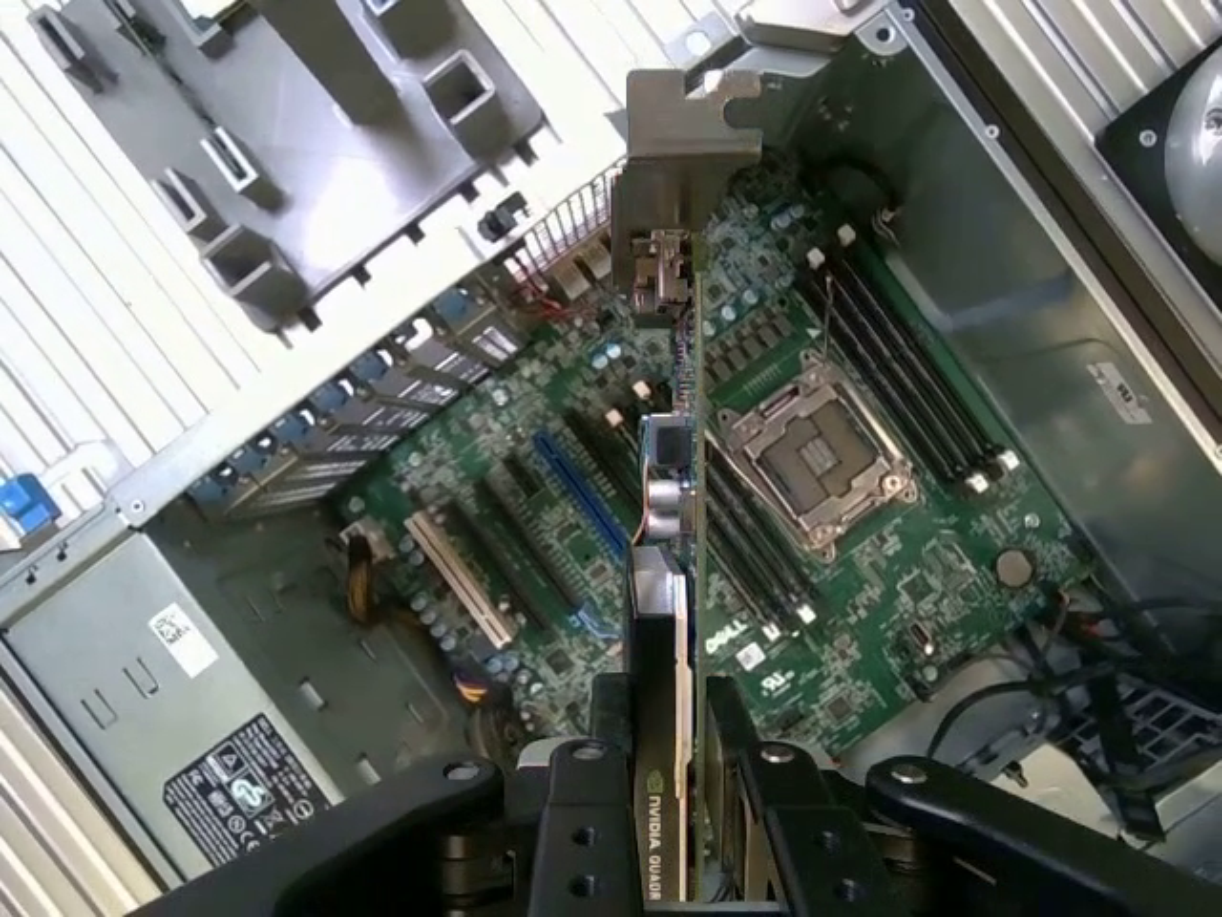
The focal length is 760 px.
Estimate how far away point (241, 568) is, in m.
0.313
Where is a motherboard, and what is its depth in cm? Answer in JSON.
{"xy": [884, 530], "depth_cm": 41.1}
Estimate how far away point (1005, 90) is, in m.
0.258
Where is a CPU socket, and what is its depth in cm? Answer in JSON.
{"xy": [812, 447], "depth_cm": 40.9}
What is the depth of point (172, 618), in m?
0.274
